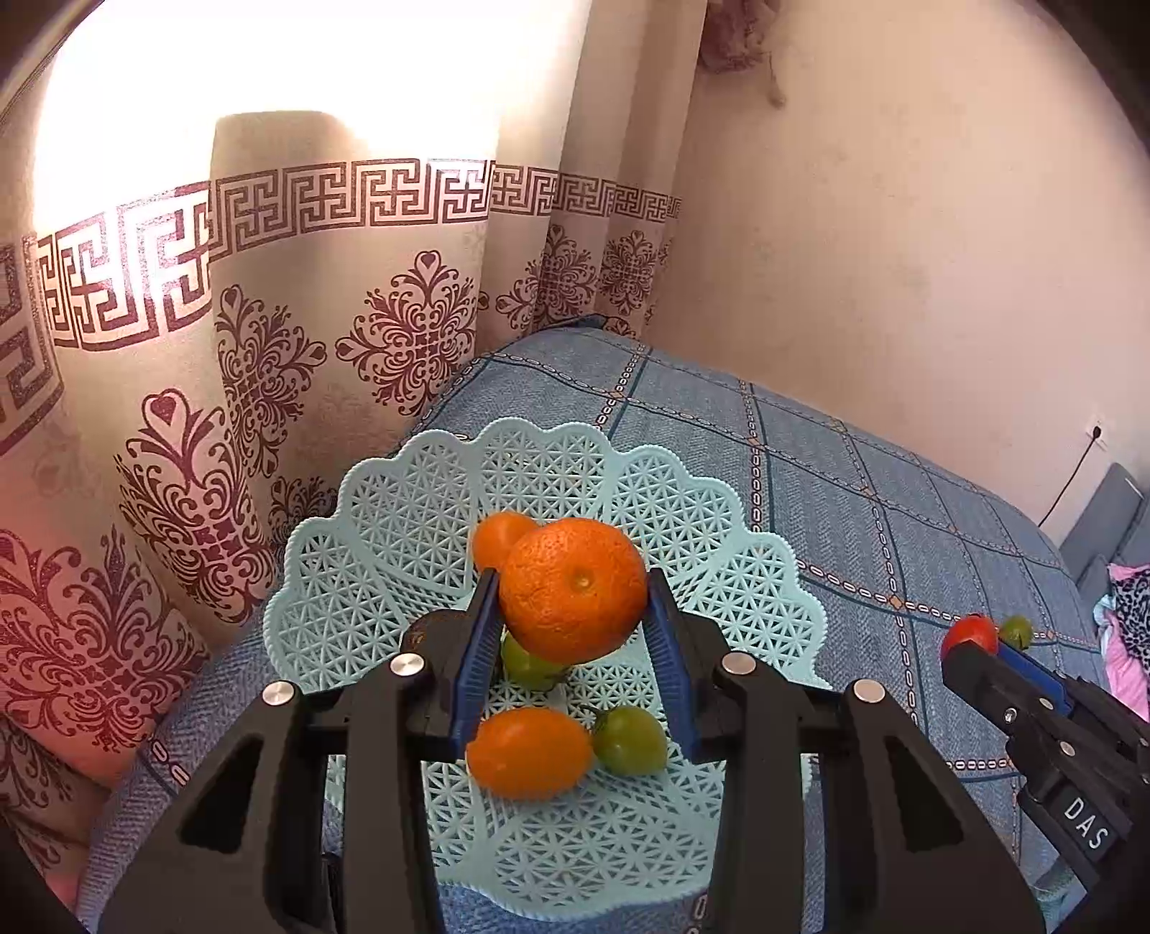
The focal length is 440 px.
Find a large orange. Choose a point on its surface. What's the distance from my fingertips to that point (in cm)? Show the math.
Where the fingertips would meet: at (568, 586), depth ≈ 13.1 cm
Large orange: at (573, 582), depth ≈ 9.9 cm
Forward = object depth - fingertip depth = 9.9 - 13.1 = -3.2 cm
Right of the fingertips ≈ 0.1 cm
Down from the fingertips ≈ -0.9 cm
Distance = √(forward² + right² + down²) = √((-3.2)² + 0.1² + (-0.9)²) = 3.3 cm
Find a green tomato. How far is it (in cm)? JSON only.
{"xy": [629, 741], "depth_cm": 13.8}
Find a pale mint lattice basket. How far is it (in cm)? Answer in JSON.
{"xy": [389, 559], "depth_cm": 18.5}
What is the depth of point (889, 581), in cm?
25.9
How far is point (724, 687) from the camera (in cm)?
7.3
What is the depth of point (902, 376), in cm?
88.2
